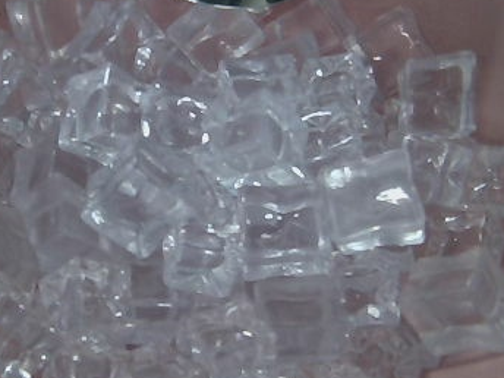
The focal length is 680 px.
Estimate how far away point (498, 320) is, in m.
0.183
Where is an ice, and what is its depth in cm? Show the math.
Pixel: (462, 304)
Opposite edges: (458, 255), (465, 351)
Apparent span = sqrt((465 - 458)^2 + (351 - 255)^2) = 96 px
Actual span ≈ 2.6 cm
Depth = focal length * actual span / apparent span = 680 * 2.6 / 96 = 18.4 cm
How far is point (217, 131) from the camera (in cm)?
19.5
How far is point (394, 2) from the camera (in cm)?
23.7
